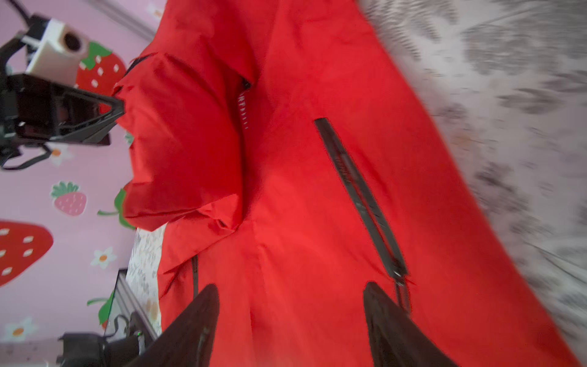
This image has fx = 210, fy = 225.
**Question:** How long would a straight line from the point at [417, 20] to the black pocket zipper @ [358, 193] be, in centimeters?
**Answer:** 17.4 centimetres

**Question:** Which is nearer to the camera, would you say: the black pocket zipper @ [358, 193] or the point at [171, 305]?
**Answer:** The black pocket zipper @ [358, 193]

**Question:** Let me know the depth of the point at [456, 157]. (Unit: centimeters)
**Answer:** 16.9 centimetres

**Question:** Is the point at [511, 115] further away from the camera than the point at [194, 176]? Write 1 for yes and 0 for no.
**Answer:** 0

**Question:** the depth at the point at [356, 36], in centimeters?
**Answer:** 21.3 centimetres

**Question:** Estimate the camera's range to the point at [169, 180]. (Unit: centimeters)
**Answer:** 19.8 centimetres

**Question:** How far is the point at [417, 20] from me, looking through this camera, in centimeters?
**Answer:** 20.7 centimetres

